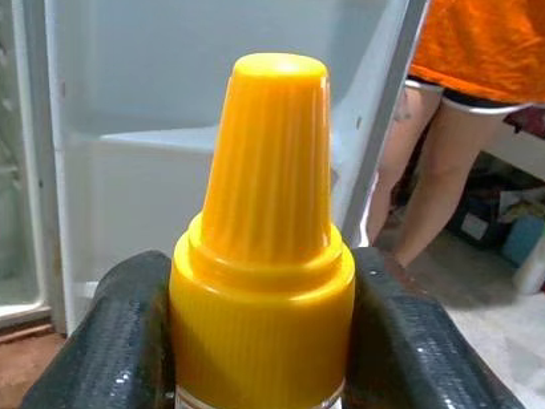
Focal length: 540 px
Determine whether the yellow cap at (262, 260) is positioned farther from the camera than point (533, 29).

No.

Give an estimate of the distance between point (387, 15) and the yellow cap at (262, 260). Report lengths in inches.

20.7 inches.

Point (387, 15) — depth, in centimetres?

55.1 centimetres.

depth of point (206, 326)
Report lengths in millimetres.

76 millimetres.

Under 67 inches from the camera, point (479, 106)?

Yes.

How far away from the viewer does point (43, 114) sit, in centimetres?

65.0 centimetres.

